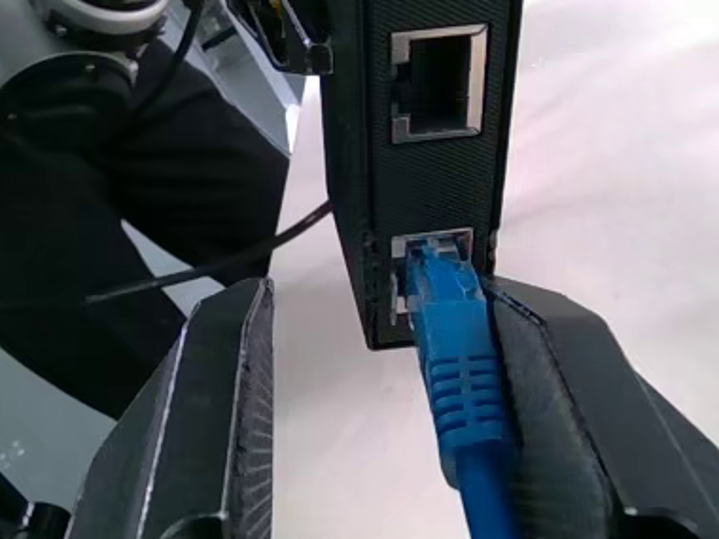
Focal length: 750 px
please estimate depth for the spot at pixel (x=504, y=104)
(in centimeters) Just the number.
10.1
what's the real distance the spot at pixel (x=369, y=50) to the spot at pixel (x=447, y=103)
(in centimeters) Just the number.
1.4
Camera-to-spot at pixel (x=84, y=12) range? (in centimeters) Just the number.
28.2
